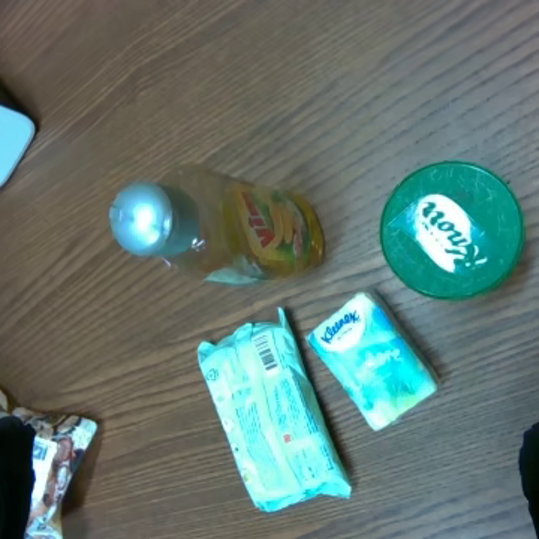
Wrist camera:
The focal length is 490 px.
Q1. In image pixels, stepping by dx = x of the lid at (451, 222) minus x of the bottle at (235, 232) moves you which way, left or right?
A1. right

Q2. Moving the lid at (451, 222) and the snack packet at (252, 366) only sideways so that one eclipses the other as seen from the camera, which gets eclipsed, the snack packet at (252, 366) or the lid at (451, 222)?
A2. the snack packet

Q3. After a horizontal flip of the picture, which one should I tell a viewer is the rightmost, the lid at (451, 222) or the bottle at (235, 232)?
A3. the bottle

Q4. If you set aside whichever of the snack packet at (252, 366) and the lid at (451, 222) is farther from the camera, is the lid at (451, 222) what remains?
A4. yes

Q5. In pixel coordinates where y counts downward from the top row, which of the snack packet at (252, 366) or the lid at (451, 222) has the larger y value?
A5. the snack packet

